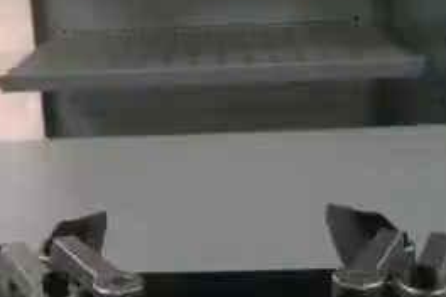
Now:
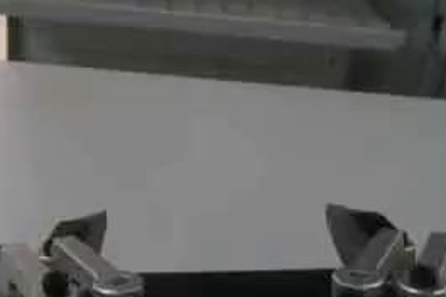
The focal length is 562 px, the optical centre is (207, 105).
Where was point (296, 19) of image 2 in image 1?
[317, 58]
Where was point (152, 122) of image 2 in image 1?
[202, 178]
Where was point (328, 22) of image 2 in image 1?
[348, 57]
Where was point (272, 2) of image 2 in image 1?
[292, 45]
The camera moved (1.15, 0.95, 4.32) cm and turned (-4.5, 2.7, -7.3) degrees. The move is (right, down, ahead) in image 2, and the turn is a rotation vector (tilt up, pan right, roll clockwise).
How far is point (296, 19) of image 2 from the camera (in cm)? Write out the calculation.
In image 1: (317, 58)
Lens distortion: small
Corrected for the turn = (317, 58) rotated by (4.5, -2.7, 7.3) degrees = (298, 27)
Parallax in y = 27 - 19 = 8 px, too small to triangulate
Depth ~ 114.3 cm
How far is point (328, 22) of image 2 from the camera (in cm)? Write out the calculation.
In image 1: (348, 57)
Lens distortion: small
Corrected for the turn = (348, 57) rotated by (4.5, -2.7, 7.3) degrees = (329, 30)
Parallax in y = 30 - 22 = 8 px, too small to triangulate
Depth ~ 113.4 cm
